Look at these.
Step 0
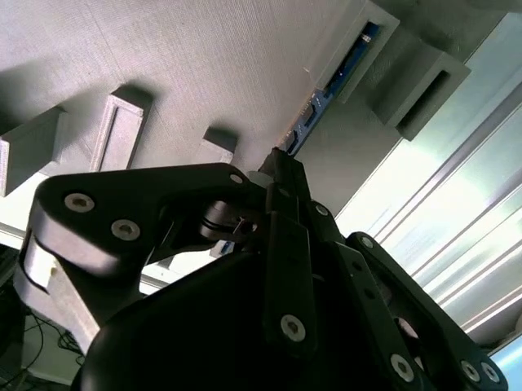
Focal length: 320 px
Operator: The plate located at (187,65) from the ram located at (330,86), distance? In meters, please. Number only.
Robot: 0.067
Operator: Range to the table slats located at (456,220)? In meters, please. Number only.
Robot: 0.200
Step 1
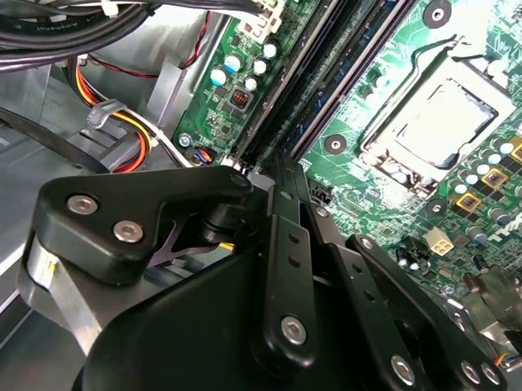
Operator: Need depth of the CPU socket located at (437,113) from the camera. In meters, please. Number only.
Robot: 0.162
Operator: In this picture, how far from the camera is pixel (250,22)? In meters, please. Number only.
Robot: 0.127
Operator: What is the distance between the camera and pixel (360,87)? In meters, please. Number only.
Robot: 0.164
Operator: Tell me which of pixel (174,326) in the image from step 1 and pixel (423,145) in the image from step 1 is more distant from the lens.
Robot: pixel (423,145) in the image from step 1
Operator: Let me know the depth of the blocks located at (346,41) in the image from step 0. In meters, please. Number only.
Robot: 0.121
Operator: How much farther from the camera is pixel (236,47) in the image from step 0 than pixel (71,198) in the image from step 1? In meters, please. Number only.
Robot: 0.069
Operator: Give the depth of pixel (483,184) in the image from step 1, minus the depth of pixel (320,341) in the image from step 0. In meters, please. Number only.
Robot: 0.112
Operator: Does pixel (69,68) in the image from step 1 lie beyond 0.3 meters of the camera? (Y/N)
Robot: N.
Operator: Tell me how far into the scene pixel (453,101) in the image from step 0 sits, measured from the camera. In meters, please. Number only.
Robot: 0.159
